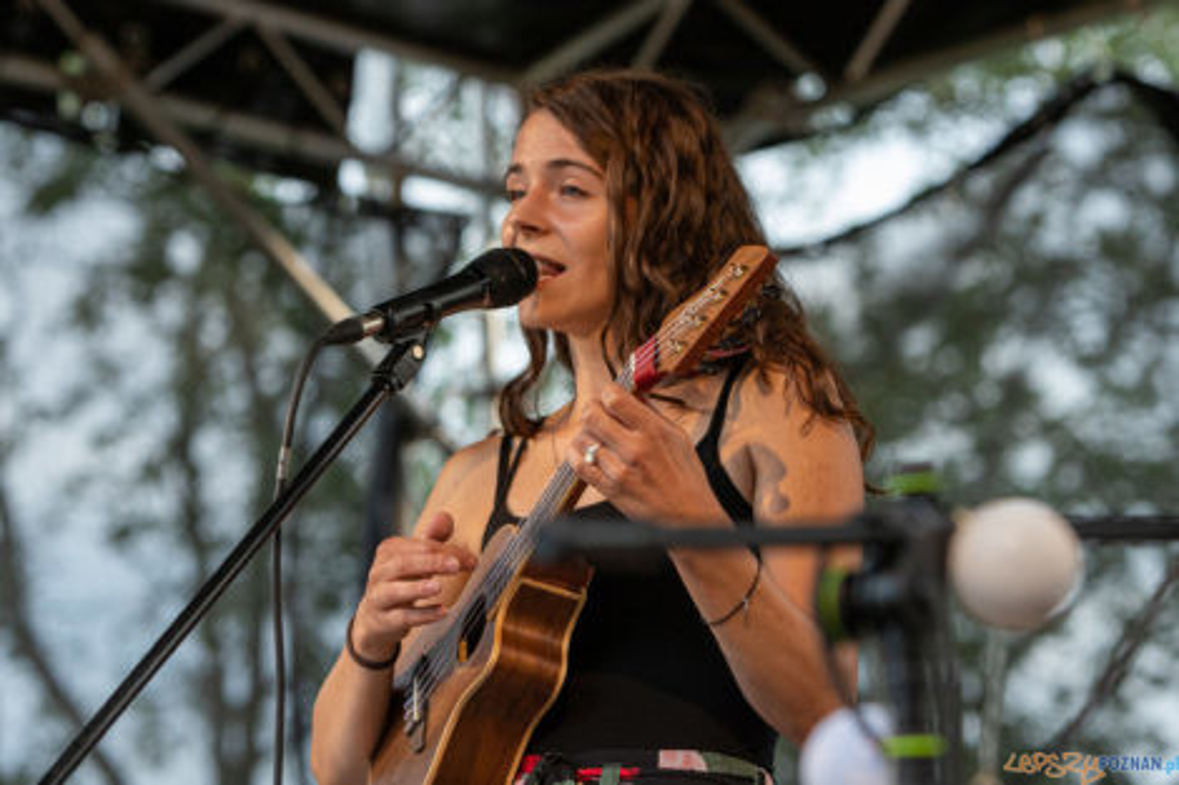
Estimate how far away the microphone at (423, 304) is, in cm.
224.5
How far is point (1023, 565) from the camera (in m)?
1.655
